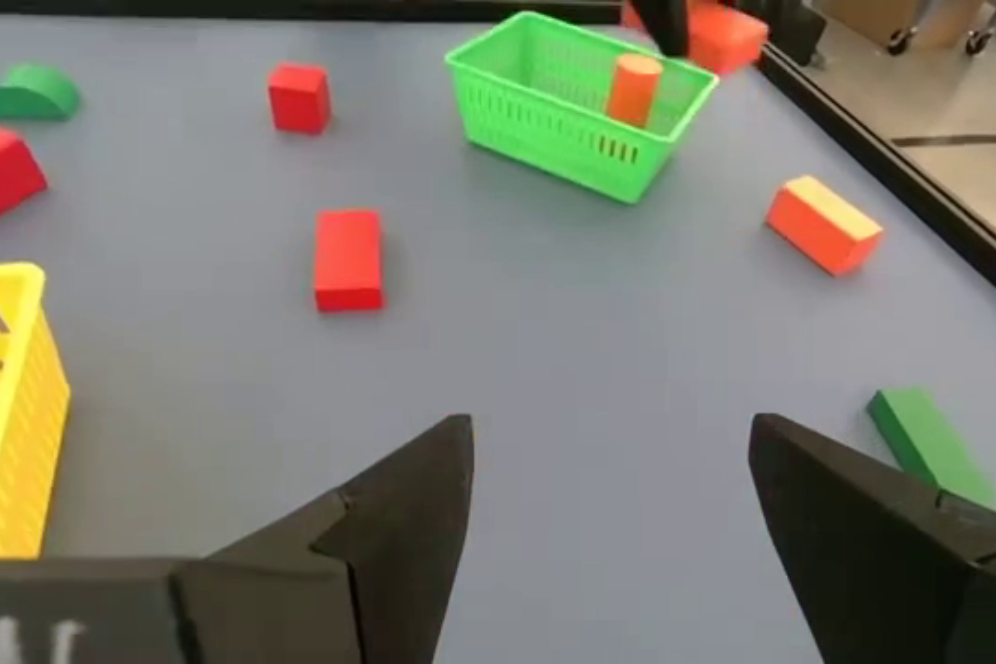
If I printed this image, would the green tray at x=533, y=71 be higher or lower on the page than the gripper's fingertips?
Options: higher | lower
higher

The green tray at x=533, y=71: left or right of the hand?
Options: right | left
left

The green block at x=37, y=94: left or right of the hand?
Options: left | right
left

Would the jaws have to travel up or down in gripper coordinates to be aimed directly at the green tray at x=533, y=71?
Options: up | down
up

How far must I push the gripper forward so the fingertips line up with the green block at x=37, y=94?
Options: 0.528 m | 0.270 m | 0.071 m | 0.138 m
0.270 m

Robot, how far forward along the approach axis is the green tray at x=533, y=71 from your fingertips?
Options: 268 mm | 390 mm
390 mm

